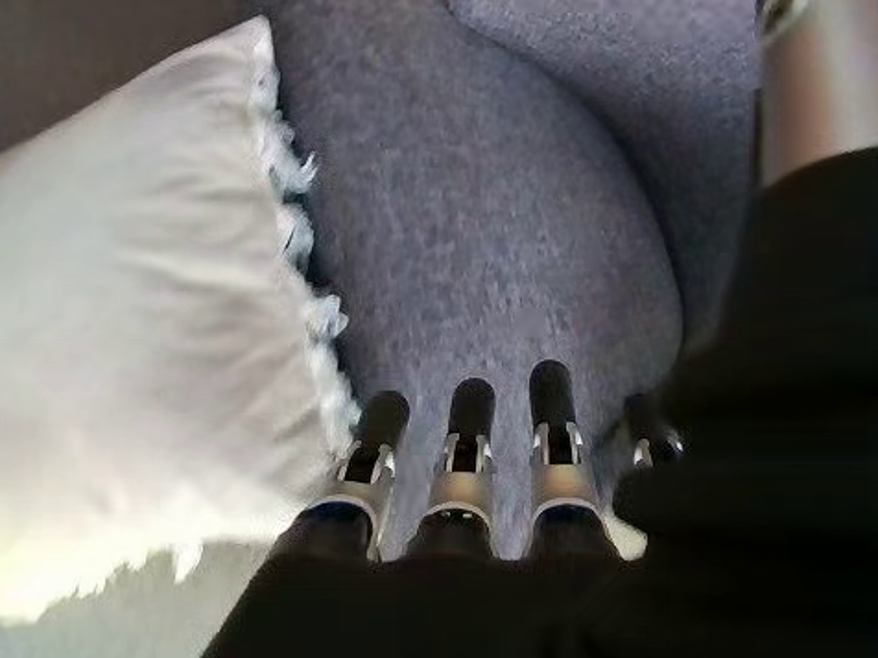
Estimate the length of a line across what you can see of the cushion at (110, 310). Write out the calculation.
Real span ≈ 32.9 cm
Edge pixels: (60, 124), (175, 553)
Apparent span = √((175 - 60)² + (553 - 124)²) = 444 px
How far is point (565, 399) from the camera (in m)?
0.129
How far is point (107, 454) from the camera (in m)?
0.359
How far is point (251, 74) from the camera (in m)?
0.457
